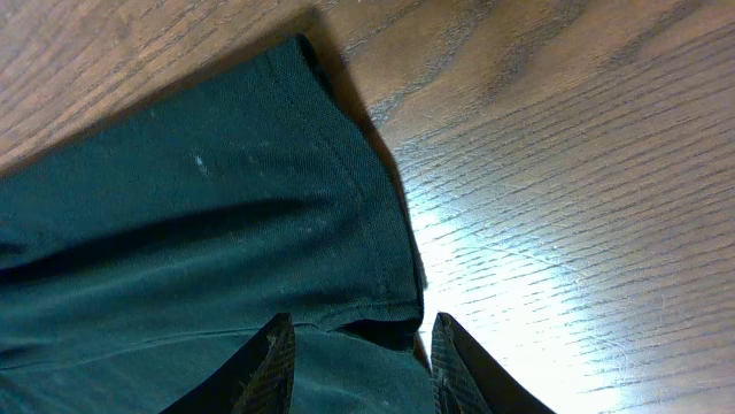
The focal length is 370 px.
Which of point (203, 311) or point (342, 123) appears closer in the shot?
point (342, 123)

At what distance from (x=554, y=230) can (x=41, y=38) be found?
0.25 m

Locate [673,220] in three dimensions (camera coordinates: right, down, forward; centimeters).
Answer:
(11.9, 0.6, 14.1)

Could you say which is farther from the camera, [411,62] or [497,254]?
[497,254]

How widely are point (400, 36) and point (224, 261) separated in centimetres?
13.9

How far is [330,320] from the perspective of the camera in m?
0.19

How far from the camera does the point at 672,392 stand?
171 mm

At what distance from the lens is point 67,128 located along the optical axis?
0.19 meters

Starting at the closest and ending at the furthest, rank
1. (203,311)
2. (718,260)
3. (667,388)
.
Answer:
(718,260) → (667,388) → (203,311)

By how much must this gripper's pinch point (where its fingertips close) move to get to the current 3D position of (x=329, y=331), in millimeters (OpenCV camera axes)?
(-18, 32, 102)

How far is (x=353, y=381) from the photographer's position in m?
0.21

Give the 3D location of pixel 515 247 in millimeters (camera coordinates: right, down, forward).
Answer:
(65, 18, 161)

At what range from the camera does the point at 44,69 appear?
182mm

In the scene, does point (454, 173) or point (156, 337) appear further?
point (156, 337)

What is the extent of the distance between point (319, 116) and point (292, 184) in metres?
0.04

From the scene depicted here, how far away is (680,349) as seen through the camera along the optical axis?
0.531 ft

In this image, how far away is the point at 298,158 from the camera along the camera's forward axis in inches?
6.48

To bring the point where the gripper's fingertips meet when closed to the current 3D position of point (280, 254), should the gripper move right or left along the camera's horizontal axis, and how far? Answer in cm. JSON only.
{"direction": "left", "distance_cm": 4.1}

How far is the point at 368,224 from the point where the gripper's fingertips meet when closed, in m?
0.08

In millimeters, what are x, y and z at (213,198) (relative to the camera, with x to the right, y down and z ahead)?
(-75, -3, 185)

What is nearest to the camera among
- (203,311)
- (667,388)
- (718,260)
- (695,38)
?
(695,38)

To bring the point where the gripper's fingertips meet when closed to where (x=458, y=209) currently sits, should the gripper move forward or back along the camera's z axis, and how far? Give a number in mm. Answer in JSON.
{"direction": "forward", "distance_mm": 66}

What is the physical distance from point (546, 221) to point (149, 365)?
0.888ft

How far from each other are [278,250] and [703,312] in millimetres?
187

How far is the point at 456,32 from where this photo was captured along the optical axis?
0.13 m

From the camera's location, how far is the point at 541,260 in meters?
0.16

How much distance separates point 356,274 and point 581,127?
0.12m
